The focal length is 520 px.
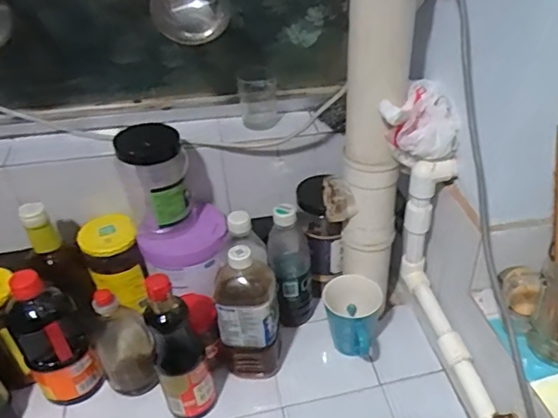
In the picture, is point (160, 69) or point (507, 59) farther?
point (160, 69)

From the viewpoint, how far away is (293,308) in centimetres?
84.0

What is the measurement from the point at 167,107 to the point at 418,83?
1.287ft

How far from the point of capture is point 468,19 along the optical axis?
0.55 metres

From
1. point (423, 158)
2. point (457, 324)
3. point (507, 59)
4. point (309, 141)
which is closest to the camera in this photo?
point (507, 59)

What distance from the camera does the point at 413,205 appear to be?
684 mm

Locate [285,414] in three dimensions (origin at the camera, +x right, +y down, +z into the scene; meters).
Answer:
(0.011, 0.298, 0.745)

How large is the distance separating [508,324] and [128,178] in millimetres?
518

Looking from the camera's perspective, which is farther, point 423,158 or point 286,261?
point 286,261

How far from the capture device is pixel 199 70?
2.818ft

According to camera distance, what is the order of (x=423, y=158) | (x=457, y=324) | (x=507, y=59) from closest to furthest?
(x=507, y=59)
(x=423, y=158)
(x=457, y=324)

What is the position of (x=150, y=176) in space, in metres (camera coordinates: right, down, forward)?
(-0.166, -0.041, 0.723)

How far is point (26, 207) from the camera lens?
74.6 cm

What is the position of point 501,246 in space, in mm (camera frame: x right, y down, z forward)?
(276, 47, 612)

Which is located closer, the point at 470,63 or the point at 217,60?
the point at 470,63

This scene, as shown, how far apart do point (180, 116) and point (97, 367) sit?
0.39m

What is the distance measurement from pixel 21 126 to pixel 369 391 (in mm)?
643

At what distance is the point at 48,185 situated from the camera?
0.79 m

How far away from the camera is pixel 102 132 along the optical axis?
824 mm

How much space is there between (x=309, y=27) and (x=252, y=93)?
0.14 meters

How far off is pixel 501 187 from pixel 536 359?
0.668 ft

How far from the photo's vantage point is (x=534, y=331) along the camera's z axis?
552mm

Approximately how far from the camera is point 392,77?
0.63 m
